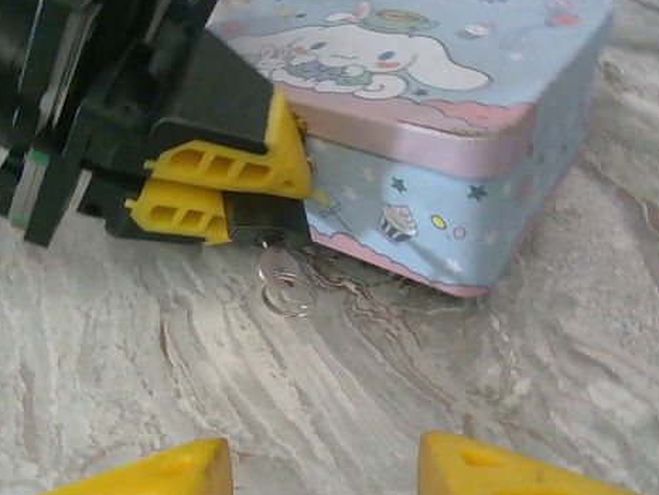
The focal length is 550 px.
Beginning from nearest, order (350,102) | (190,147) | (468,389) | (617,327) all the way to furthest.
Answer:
(190,147)
(350,102)
(468,389)
(617,327)

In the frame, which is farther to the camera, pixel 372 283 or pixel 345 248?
pixel 372 283

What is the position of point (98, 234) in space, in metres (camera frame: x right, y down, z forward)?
(-0.119, -0.007, 0.280)

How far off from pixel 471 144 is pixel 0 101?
0.465 feet

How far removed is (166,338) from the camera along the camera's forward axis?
0.24m

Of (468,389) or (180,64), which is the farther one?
(468,389)

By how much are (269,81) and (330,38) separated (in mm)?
55

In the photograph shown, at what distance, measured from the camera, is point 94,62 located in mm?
166

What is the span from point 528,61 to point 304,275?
0.13m

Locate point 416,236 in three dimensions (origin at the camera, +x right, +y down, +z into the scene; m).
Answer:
(0.033, -0.004, 0.208)

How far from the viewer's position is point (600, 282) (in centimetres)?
26.1

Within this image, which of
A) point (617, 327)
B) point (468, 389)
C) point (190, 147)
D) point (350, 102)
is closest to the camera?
point (190, 147)

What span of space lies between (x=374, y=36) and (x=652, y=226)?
0.573ft

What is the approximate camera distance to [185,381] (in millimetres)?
224

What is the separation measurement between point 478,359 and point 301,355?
0.243 feet

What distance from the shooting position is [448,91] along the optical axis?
19.5 cm

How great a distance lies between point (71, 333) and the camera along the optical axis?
23.9 centimetres

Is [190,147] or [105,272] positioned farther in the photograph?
[105,272]

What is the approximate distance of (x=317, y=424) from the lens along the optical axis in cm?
21.2

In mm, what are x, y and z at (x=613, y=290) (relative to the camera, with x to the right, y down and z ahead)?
(132, 20, 257)

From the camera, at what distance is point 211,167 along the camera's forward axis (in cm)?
18.6

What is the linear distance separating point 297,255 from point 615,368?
14.8 cm

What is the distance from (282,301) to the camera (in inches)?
9.89
